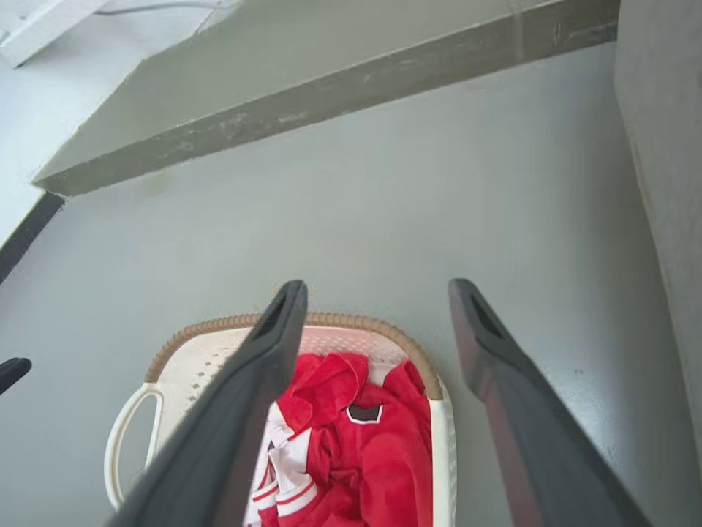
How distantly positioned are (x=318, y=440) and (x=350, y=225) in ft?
0.84

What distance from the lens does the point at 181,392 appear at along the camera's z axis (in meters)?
0.36

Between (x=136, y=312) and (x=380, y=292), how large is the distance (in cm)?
43.4

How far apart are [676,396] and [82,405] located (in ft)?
2.54

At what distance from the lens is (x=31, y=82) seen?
2.258ft

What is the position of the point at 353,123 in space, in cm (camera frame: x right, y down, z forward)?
(0.4, -20.5, 52.6)

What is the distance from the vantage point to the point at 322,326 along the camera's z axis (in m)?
0.28

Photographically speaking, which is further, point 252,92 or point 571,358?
point 252,92

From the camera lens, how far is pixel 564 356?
1.034 ft

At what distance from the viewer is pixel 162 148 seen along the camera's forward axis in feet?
2.16

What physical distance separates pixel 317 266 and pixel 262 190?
18.0 centimetres

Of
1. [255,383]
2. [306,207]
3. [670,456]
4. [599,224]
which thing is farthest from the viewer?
[306,207]

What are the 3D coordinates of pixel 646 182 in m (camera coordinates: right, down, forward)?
(0.192, -0.053, 0.223)

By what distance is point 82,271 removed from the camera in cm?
72.0

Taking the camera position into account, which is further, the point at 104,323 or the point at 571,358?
the point at 104,323

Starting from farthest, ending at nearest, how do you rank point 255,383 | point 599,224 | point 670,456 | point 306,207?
point 306,207
point 599,224
point 670,456
point 255,383

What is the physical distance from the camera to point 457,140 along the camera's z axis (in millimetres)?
439

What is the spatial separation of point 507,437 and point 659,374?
0.31 m

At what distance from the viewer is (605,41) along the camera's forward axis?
1.294ft

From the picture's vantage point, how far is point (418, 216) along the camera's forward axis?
0.43 m

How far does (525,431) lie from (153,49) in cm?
96.6

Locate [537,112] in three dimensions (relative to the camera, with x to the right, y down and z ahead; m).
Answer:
(0.216, -0.175, 0.404)

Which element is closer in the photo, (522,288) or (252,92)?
(522,288)
